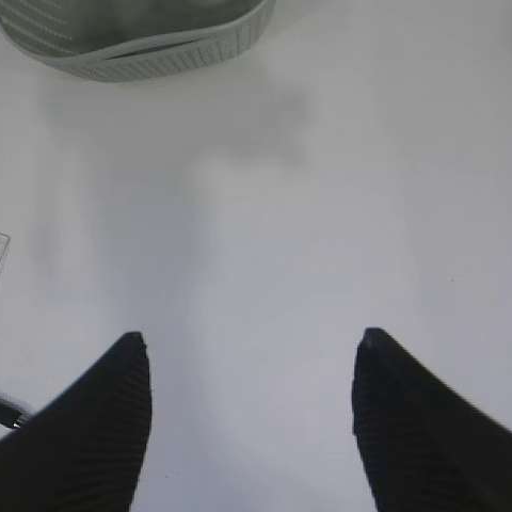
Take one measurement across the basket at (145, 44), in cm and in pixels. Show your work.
Real size ≈ 13.0 cm
Edge pixels: (9, 41), (256, 41)
Size in pixels = 256 - 9 = 247 px
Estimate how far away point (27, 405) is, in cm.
35.7
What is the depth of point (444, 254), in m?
0.338
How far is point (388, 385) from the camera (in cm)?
9.4
